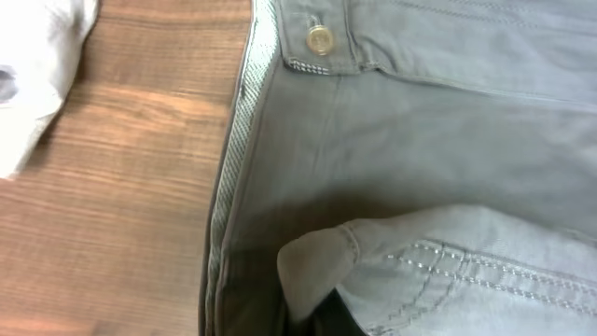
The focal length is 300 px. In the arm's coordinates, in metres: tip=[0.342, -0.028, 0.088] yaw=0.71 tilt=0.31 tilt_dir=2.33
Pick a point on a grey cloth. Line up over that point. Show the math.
Grey cloth: pixel (434, 118)
Spot straight below the gripper: (300, 200)
Gap right in the picture ≈ 0.086 m
Gap up in the picture ≈ 0.053 m
Picture right, in the arm's axes = (cos(yaw), sin(yaw)) = (cos(0.71), sin(0.71)) = (0.758, 0.652)
Picture up, in the arm's axes = (-sin(yaw), cos(yaw)) = (-0.652, 0.758)
Move = gap right · picture right + gap up · picture up = 0.086 · (0.758, 0.652) + 0.053 · (-0.652, 0.758) = (0.031, 0.096) m
New position = tip + move = (0.342, -0.028) + (0.031, 0.096) = (0.373, 0.068) m
Distance to move = √(0.031² + 0.096²) = 0.101 m
Lined up before the move (within 0.02 m)? 0.101 ≥ 0.02, so no
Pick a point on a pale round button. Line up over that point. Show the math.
Pale round button: pixel (320, 37)
Spot straight below the gripper: (300, 200)
Gap right in the picture ≈ 0.010 m
Gap up in the picture ≈ 0.099 m
Picture right, in the arm's axes = (cos(yaw), sin(yaw)) = (cos(0.71), sin(0.71)) = (0.758, 0.652)
Picture up, in the arm's axes = (-sin(yaw), cos(yaw)) = (-0.652, 0.758)
Move = gap right · picture right + gap up · picture up = 0.010 · (0.758, 0.652) + 0.099 · (-0.652, 0.758) = (-0.057, 0.082) m
New position = tip + move = (0.342, -0.028) + (-0.057, 0.082) = (0.285, 0.054) m
Distance to move = √((-0.057)² + 0.082²) = 0.100 m
Lined up before the move (within 0.02 m)? 0.100 ≥ 0.02, so no
